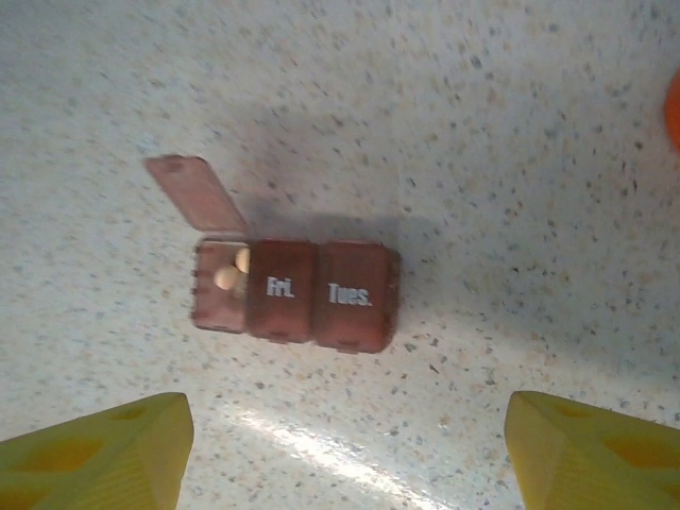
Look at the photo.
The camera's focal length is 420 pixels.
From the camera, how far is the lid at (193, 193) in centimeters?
about 15.3 cm
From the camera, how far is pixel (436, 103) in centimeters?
about 16.5 cm
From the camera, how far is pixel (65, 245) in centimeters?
about 23.5 cm
